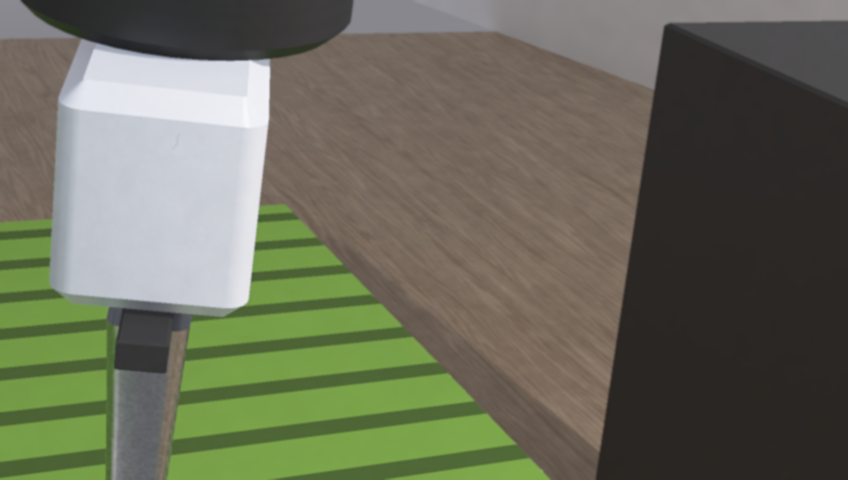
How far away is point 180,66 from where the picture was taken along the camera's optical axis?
0.260 meters

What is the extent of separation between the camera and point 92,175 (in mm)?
251

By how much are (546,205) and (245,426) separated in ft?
8.706

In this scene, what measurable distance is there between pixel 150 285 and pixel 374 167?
336.1cm

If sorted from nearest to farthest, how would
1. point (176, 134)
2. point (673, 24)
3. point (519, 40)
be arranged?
point (176, 134)
point (673, 24)
point (519, 40)

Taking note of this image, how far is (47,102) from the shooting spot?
3.863 metres

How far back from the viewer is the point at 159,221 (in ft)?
0.837

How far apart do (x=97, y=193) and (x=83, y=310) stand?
746mm

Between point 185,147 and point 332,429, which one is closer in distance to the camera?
point 185,147

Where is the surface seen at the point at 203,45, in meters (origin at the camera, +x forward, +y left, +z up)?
(0.260, 0.038, 0.034)

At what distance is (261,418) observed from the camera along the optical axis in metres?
0.863

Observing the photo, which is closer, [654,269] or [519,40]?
[654,269]

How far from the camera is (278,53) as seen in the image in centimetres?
27.0

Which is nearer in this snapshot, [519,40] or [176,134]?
[176,134]

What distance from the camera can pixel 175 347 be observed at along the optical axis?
10.82 inches

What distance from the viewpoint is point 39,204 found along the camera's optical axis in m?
3.183

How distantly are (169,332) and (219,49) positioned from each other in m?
0.050

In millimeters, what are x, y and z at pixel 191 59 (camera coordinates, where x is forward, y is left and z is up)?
(264, 41, 32)

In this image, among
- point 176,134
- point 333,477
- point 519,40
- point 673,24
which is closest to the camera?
point 176,134

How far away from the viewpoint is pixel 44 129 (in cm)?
365.6

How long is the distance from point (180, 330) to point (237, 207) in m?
0.031

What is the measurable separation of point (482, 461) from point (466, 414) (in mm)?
55

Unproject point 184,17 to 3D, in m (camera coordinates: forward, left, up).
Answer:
(0.258, 0.041, 0.038)
